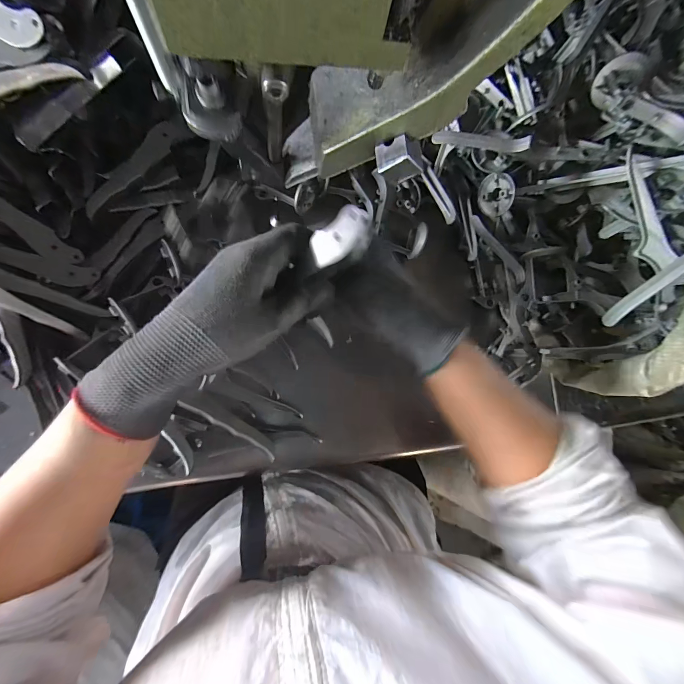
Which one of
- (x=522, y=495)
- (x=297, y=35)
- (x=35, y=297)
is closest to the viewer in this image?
(x=297, y=35)

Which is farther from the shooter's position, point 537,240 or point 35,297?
point 537,240

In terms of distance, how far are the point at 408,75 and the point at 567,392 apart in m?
0.429

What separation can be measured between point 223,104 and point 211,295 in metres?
0.094

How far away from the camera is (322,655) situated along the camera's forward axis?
0.157 m

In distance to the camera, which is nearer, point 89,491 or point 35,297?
point 89,491

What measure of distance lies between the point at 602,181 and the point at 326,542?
43.6cm

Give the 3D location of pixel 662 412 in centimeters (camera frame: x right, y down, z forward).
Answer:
(42.4, 9.3, 41.9)

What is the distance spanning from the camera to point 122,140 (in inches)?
11.76

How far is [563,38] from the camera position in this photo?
35.6 centimetres

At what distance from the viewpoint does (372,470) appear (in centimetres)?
42.5

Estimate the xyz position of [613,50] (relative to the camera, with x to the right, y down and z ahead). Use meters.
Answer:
(0.266, -0.286, 0.310)

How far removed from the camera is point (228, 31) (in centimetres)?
10.9

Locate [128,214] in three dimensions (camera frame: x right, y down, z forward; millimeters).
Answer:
(-218, -130, 323)

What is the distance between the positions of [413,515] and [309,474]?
0.443 ft

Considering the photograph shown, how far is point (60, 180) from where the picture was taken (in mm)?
285

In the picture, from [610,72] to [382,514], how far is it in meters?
0.487

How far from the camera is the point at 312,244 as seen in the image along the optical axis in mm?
211

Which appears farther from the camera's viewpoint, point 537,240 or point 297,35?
point 537,240

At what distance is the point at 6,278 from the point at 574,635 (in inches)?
18.14

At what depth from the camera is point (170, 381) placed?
0.176 metres

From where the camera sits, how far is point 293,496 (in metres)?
0.339

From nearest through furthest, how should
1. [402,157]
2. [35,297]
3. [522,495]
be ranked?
[402,157] → [522,495] → [35,297]
